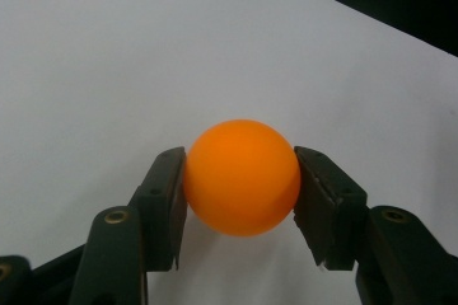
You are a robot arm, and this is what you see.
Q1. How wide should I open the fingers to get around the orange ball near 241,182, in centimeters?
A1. About 3.3 centimeters

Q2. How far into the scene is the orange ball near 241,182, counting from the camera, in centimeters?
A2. About 6.9 centimeters

